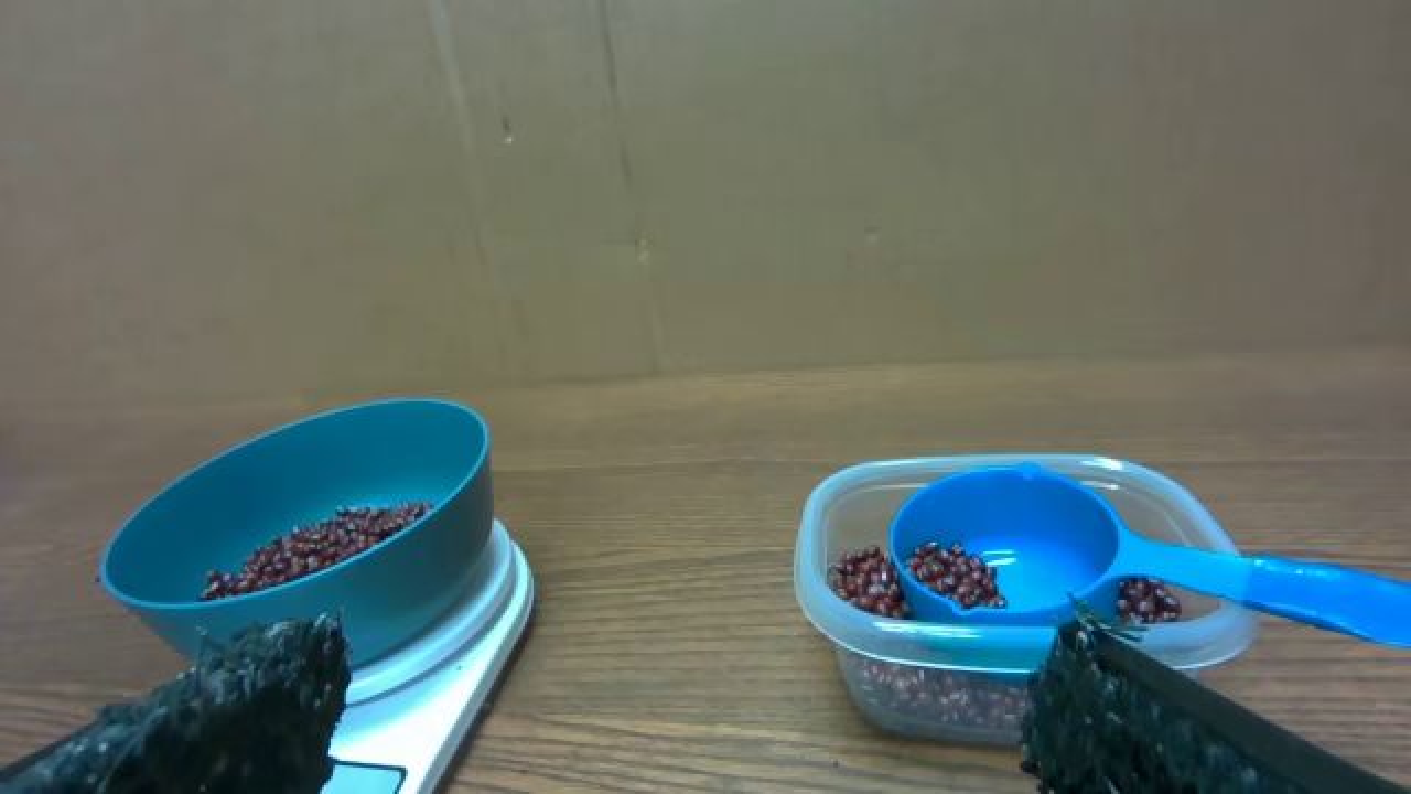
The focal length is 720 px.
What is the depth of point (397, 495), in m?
0.416
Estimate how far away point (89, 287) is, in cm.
73.6
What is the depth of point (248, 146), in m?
0.642
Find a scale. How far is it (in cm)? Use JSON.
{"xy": [419, 693], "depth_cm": 31.5}
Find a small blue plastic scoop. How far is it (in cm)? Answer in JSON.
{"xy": [1026, 517], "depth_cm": 31.8}
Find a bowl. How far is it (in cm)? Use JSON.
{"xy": [389, 453], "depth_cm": 41.2}
